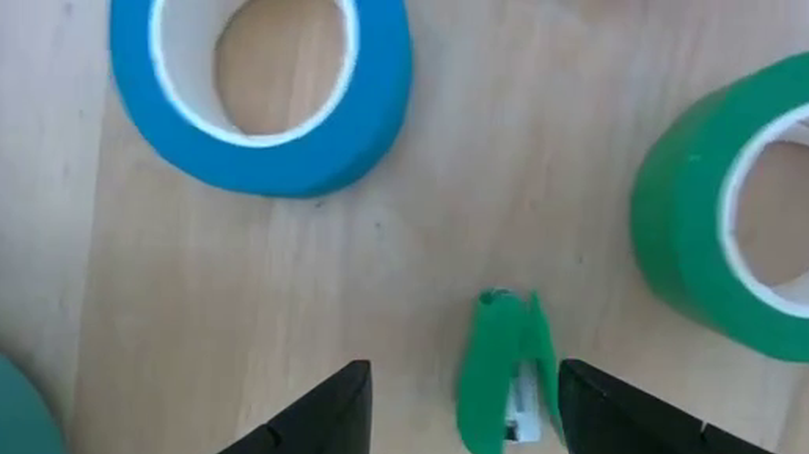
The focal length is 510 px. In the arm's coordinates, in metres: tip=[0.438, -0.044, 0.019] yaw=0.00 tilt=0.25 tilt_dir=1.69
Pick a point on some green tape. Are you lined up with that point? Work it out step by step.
Green tape: at (781, 206)
Where the gripper would land: (460, 364)
Error right in the image ≈ 0.078 m
Error up in the image ≈ 0.037 m
Image right, in the arm's axes = (cos(yaw), sin(yaw)) = (cos(0.00), sin(0.00)) = (1.000, 0.000)
Image up, in the arm's axes = (-sin(yaw), cos(yaw)) = (0.000, 1.000)
Move = error right × image right + error up × image up = 0.078 × (1.000, 0.000) + 0.037 × (0.000, 1.000) = (0.078, 0.037) m
Target = tip + move = (0.438, -0.044) + (0.078, 0.037) = (0.516, -0.007) m
Length of the move = √(0.078² + 0.037²) = 0.086 m
Lined up (within 0.02 m)? 0.086 ≥ 0.02, so no
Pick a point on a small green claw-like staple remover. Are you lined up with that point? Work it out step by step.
Small green claw-like staple remover: at (505, 377)
Where the gripper would land: (460, 364)
Error right in the image ≈ 0.010 m
Error up in the image ≈ -0.002 m
Image right, in the arm's axes = (cos(yaw), sin(yaw)) = (cos(0.00), sin(0.00)) = (1.000, 0.000)
Image up, in the arm's axes = (-sin(yaw), cos(yaw)) = (0.000, 1.000)
Move = error right × image right + error up × image up = 0.010 × (1.000, 0.000) + (-0.002) × (0.000, 1.000) = (0.010, -0.002) m
Target = tip + move = (0.438, -0.044) + (0.010, -0.002) = (0.448, -0.046) m
Length of the move = √(0.010² + (-0.002)²) = 0.010 m
Lined up (within 0.02 m)? 0.010 < 0.02, so yes
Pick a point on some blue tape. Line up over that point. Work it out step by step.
Blue tape: at (263, 71)
Where the gripper would land: (460, 364)
Error right in the image ≈ -0.048 m
Error up in the image ≈ 0.071 m
Image right, in the arm's axes = (cos(yaw), sin(yaw)) = (cos(0.00), sin(0.00)) = (1.000, 0.000)
Image up, in the arm's axes = (-sin(yaw), cos(yaw)) = (0.000, 1.000)
Move = error right × image right + error up × image up = -0.048 × (1.000, 0.000) + 0.071 × (0.000, 1.000) = (-0.048, 0.071) m
Target = tip + move = (0.438, -0.044) + (-0.048, 0.071) = (0.390, 0.027) m
Length of the move = √((-0.048)² + 0.071²) = 0.086 m
Already lined up (within 0.02 m)? 0.086 ≥ 0.02, so no
